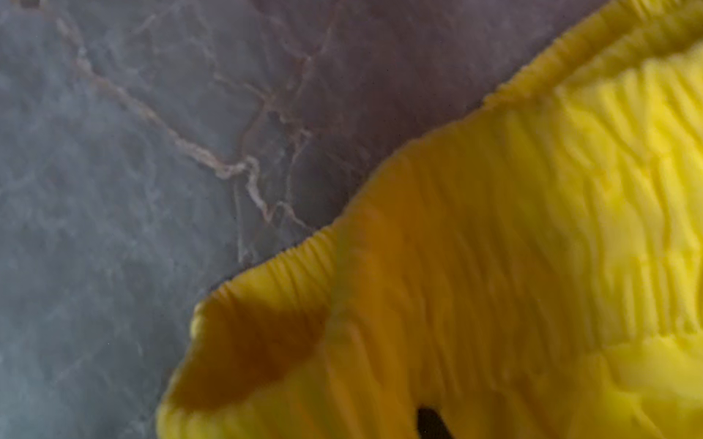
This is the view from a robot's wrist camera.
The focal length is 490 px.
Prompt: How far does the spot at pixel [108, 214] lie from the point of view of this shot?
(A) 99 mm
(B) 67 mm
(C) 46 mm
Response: (A)

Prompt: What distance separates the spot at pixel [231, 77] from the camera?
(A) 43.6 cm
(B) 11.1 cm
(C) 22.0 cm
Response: (B)

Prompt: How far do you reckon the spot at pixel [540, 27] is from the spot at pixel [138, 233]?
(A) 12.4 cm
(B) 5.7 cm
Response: (A)

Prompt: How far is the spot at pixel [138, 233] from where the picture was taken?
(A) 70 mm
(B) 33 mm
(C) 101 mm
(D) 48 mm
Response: (C)

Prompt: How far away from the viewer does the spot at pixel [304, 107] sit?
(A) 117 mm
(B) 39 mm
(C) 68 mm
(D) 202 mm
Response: (A)

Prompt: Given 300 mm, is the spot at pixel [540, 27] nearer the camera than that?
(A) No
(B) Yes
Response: (B)

